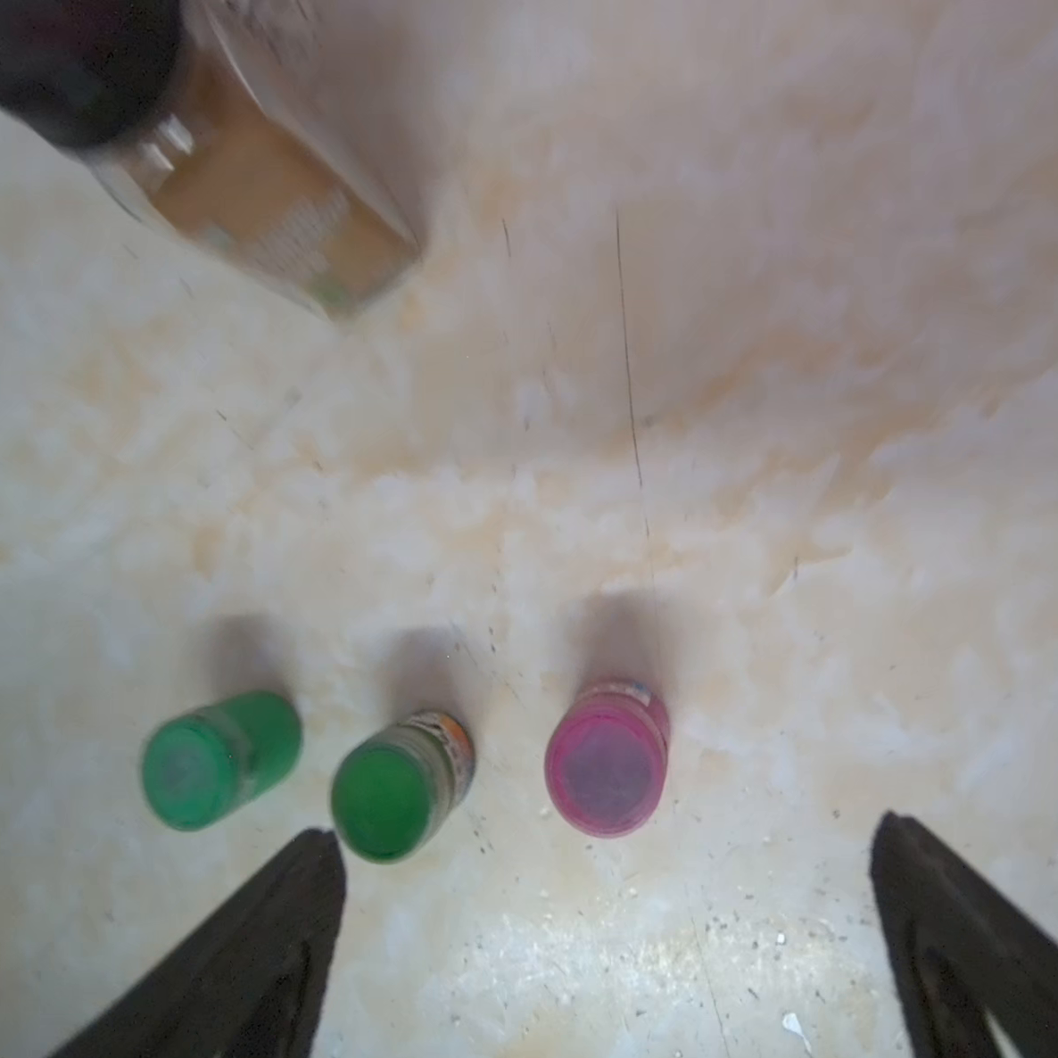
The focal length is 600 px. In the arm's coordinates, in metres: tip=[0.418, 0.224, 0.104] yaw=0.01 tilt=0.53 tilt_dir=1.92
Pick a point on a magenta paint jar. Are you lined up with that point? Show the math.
Magenta paint jar: at (604, 767)
Spot straight below the gripper: (656, 723)
Offset right in the picture ≈ -0.014 m
Offset up in the picture ≈ -0.010 m
Picture right, in the arm's axes = (cos(yaw), sin(yaw)) = (cos(0.01), sin(0.01)) = (1.000, 0.010)
Picture up, in the arm's axes = (-sin(yaw), cos(yaw)) = (-0.010, 1.000)
Move = offset right × picture right + offset up × picture up = -0.014 × (1.000, 0.010) + (-0.010) × (-0.010, 1.000) = (-0.014, -0.010) m
New position = tip + move = (0.418, 0.224) + (-0.014, -0.010) = (0.404, 0.214) m
Length of the move = √((-0.014)² + (-0.010)²) = 0.017 m
Lined up (within 0.02 m)? 0.017 < 0.02, so yes
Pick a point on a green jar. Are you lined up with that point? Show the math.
Green jar: at (224, 752)
Spot straight below the gripper: (656, 723)
Offset right in the picture ≈ -0.132 m
Offset up in the picture ≈ -0.015 m
Picture right, in the arm's axes = (cos(yaw), sin(yaw)) = (cos(0.01), sin(0.01)) = (1.000, 0.010)
Picture up, in the arm's axes = (-sin(yaw), cos(yaw)) = (-0.010, 1.000)
Move = offset right × picture right + offset up × picture up = -0.132 × (1.000, 0.010) + (-0.015) × (-0.010, 1.000) = (-0.132, -0.016) m
New position = tip + move = (0.418, 0.224) + (-0.132, -0.016) = (0.286, 0.208) m
Length of the move = √((-0.132)² + (-0.016)²) = 0.133 m
Lined up (within 0.02 m)? 0.133 ≥ 0.02, so no
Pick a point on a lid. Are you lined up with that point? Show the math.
Lid: at (69, 61)
Spot straight below the gripper: (656, 723)
Offset right in the picture ≈ -0.107 m
Offset up in the picture ≈ 0.133 m
Picture right, in the arm's axes = (cos(yaw), sin(yaw)) = (cos(0.01), sin(0.01)) = (1.000, 0.010)
Picture up, in the arm's axes = (-sin(yaw), cos(yaw)) = (-0.010, 1.000)
Move = offset right × picture right + offset up × picture up = -0.107 × (1.000, 0.010) + 0.133 × (-0.010, 1.000) = (-0.108, 0.132) m
New position = tip + move = (0.418, 0.224) + (-0.108, 0.132) = (0.310, 0.356) m
Length of the move = √((-0.108)² + 0.132²) = 0.171 m
Lined up (within 0.02 m)? 0.171 ≥ 0.02, so no
